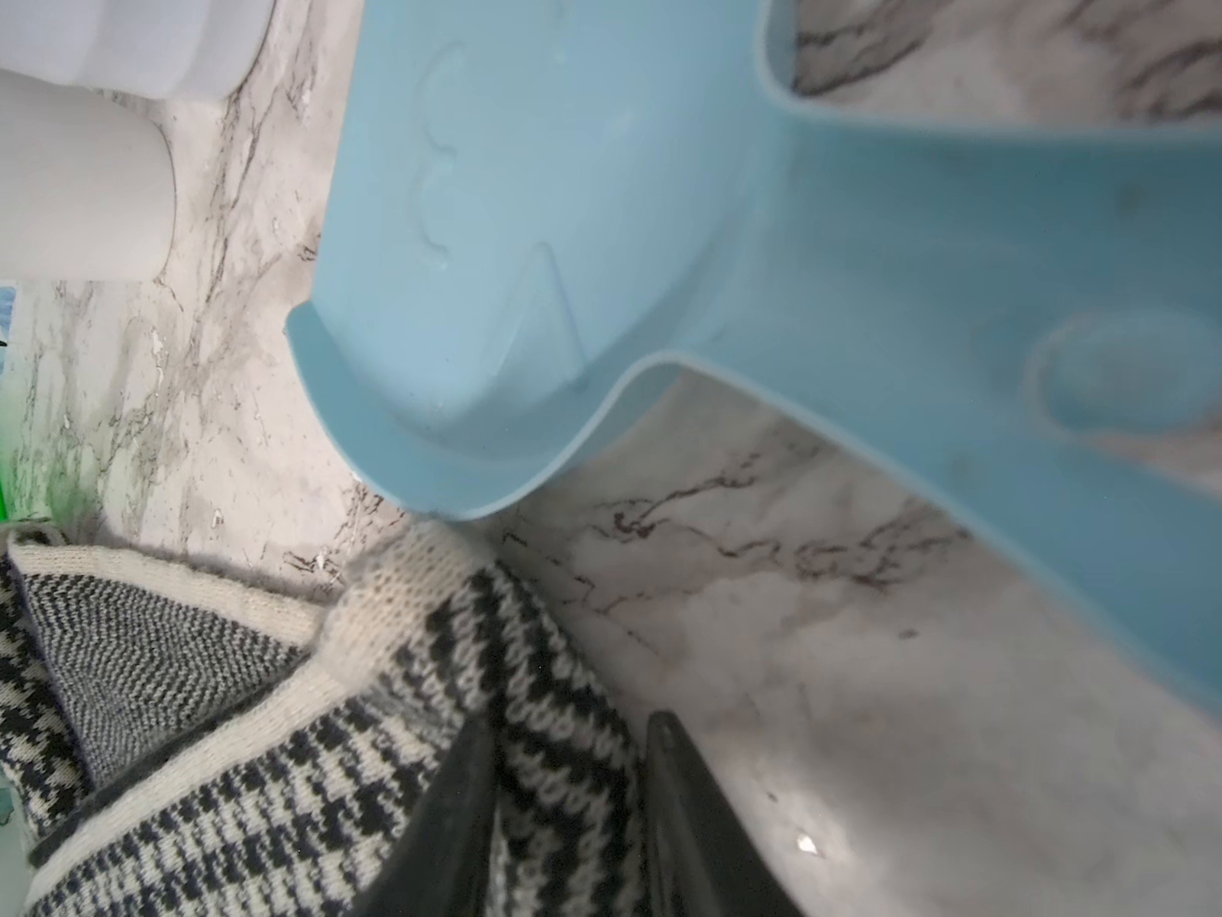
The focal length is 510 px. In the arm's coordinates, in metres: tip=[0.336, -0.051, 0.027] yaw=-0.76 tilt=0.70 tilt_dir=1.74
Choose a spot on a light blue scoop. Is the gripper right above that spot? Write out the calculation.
Light blue scoop: at (606, 215)
Going straight down, the gripper lands at: (565, 742)
Gap right in the image ≈ -0.002 m
Gap up in the image ≈ 0.095 m
Image right, in the arm's axes = (cos(yaw), sin(yaw)) = (cos(-0.76), sin(-0.76)) = (0.725, -0.689)
Image up, in the arm's axes = (-sin(yaw), cos(yaw)) = (0.689, 0.725)
Move = gap right · image right + gap up · image up = -0.002 · (0.725, -0.689) + 0.095 · (0.689, 0.725) = (0.064, 0.070) m
New position = tip + move = (0.336, -0.051) + (0.064, 0.070) = (0.400, 0.019) m
Length of the move = √(0.064² + 0.070²) = 0.095 m
Lined up (within 0.02 m)? 0.095 ≥ 0.02, so no
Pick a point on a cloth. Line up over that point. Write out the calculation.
Cloth: at (127, 689)
Going straight down, the gripper lands at: (565, 742)
Gap right in the image ≈ -0.281 m
Gap up in the image ≈ -0.077 m (measured parallel to the ground, though from here the point appears above the landing spot)
Image right, in the arm's axes = (cos(yaw), sin(yaw)) = (cos(-0.76), sin(-0.76)) = (0.725, -0.689)
Image up, in the arm's axes = (-sin(yaw), cos(yaw)) = (0.689, 0.725)
Move = gap right · image right + gap up · image up = -0.281 · (0.725, -0.689) + (-0.077) · (0.689, 0.725) = (-0.257, 0.138) m
New position = tip + move = (0.336, -0.051) + (-0.257, 0.138) = (0.079, 0.087) m
Length of the move = √((-0.257)² + 0.138²) = 0.292 m
Lined up before moving (within 0.02 m)? 0.292 ≥ 0.02, so no
